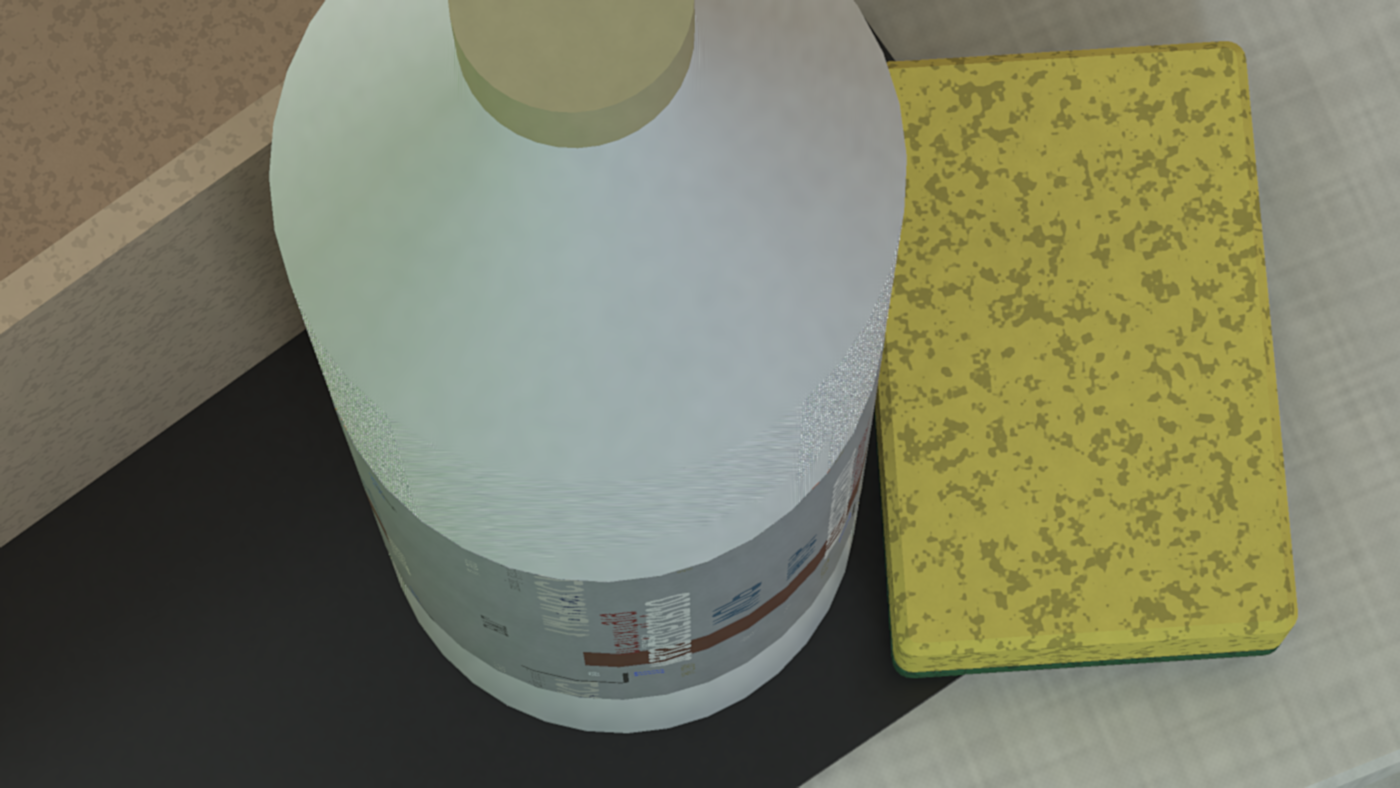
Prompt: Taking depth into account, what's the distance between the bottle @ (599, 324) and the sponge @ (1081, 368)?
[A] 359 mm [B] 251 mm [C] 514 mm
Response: [B]

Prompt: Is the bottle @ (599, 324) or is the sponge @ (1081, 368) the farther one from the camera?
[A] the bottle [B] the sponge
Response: [B]

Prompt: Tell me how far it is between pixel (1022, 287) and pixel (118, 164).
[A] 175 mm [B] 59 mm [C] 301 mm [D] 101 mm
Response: [A]

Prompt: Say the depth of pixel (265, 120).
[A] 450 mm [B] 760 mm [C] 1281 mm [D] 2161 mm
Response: [B]

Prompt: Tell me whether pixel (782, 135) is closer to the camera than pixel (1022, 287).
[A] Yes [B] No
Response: [A]

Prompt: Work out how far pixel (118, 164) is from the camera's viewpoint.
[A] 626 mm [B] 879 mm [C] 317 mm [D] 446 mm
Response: [B]

